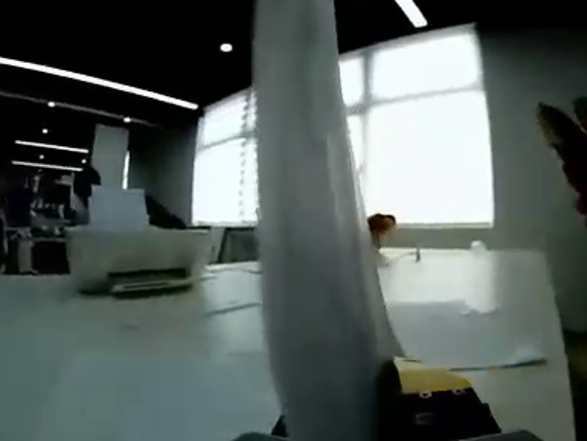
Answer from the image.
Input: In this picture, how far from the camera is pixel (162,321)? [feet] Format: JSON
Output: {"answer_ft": 1.7}
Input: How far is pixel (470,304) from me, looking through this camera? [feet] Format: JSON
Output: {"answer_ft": 1.8}
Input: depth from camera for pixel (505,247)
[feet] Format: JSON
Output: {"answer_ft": 6.4}
